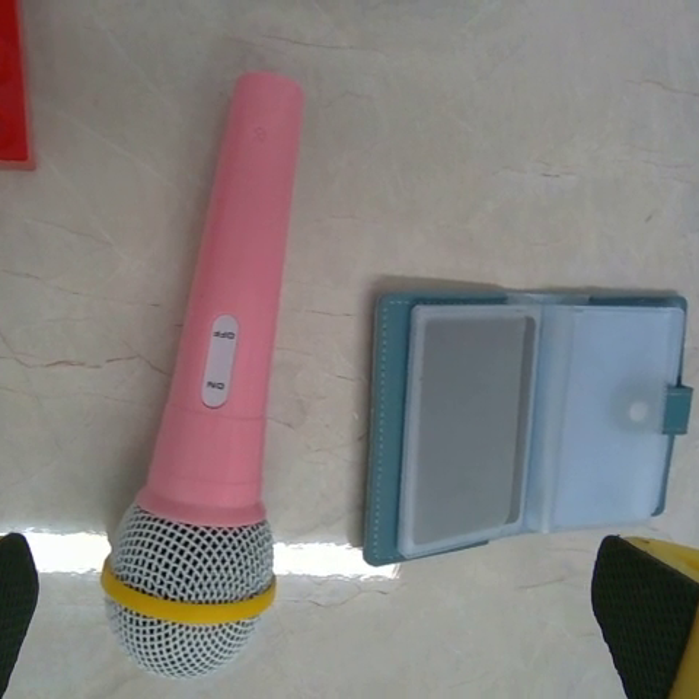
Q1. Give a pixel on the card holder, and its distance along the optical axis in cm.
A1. <602, 415>, 23.8 centimeters

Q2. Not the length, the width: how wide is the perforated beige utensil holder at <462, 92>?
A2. I don't see any perforated beige utensil holder in this image.

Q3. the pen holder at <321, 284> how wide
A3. I don't see a pen holder.

